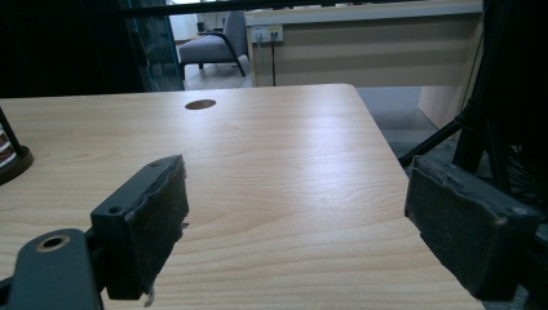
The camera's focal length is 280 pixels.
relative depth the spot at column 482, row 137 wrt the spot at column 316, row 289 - 104 centimeters
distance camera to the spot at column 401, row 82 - 155 centimeters
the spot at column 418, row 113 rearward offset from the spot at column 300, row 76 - 48 centimeters
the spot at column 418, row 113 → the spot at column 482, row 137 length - 92 centimeters
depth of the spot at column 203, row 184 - 25 centimeters
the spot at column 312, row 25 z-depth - 146 centimeters
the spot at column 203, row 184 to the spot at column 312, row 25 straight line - 142 centimeters
